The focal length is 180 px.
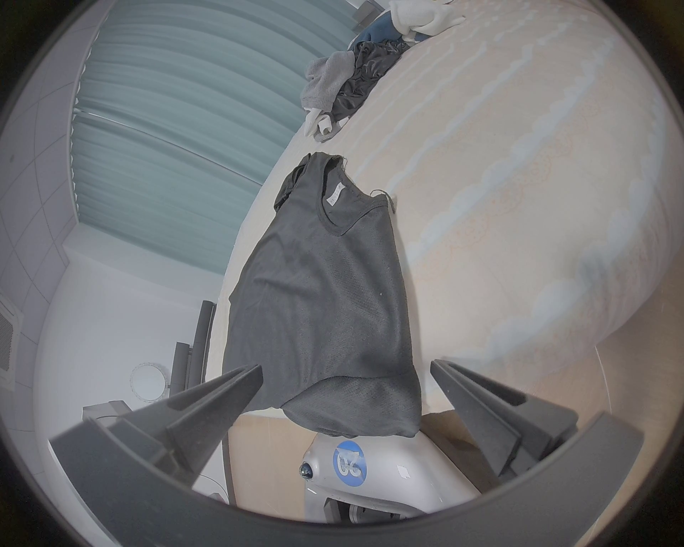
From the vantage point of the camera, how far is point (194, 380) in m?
1.618

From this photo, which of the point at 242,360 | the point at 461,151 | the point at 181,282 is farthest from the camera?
the point at 181,282

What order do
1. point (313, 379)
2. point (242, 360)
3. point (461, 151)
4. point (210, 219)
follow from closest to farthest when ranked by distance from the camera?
point (461, 151) < point (313, 379) < point (242, 360) < point (210, 219)

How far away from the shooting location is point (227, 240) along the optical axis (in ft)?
6.939

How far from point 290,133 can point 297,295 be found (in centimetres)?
168.7

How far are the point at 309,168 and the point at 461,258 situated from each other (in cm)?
35.7

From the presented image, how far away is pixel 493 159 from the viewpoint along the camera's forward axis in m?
0.091

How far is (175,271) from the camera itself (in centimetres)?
204.3

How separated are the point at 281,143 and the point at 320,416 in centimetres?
183.7

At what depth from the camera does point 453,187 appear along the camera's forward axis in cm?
11.2

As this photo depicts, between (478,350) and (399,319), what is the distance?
0.050 metres

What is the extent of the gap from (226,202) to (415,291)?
2.176m

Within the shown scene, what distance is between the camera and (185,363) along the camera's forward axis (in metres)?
1.666

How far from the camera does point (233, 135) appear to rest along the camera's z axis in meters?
1.207

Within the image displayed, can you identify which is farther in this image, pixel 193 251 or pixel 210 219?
pixel 193 251

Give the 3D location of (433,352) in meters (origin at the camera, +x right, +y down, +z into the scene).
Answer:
(0.053, 0.046, 0.096)

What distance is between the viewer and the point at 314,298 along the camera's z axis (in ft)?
0.651

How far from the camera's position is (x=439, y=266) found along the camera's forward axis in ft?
0.352

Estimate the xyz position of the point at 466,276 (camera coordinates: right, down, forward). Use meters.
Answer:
(0.071, 0.002, 0.093)

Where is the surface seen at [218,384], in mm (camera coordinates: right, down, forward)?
(-51, 46, 61)

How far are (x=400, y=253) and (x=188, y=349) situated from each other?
2.700 metres

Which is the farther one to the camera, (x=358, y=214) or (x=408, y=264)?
(x=358, y=214)
